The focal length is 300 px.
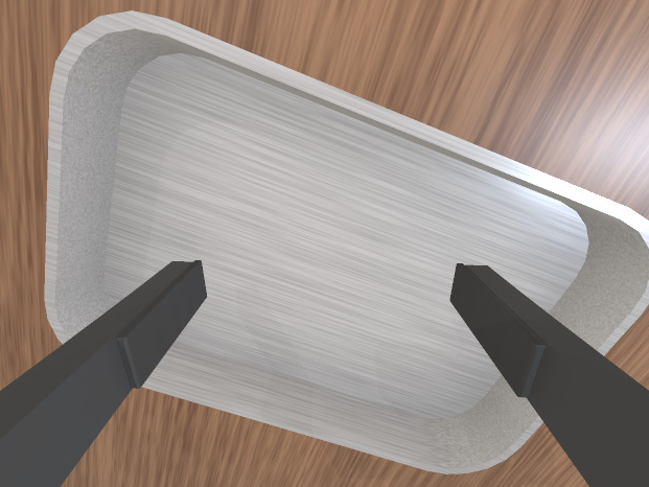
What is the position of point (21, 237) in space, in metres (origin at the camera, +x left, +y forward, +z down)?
(0.129, 0.124, -0.002)

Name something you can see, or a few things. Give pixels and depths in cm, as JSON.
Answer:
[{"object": "tray", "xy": [315, 244], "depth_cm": 11.9}]

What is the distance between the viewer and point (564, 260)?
0.118 metres

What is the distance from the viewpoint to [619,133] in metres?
0.105

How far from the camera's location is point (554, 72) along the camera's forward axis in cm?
9.9

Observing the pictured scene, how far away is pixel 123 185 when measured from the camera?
112mm

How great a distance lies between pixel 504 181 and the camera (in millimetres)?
108

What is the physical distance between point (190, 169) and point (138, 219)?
31mm

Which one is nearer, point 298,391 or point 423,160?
point 423,160

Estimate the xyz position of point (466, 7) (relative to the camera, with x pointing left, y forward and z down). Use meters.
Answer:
(-0.044, 0.093, -0.073)

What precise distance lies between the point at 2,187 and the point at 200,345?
101mm

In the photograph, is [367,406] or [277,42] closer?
[277,42]

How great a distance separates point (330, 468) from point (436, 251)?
0.143 metres

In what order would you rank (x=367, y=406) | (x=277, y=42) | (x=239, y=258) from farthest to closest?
(x=367, y=406) → (x=239, y=258) → (x=277, y=42)

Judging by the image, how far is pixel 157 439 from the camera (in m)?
0.165

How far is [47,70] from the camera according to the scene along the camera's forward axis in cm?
10.2

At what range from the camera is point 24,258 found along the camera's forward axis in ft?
0.418

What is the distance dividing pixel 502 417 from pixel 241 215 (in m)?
0.141
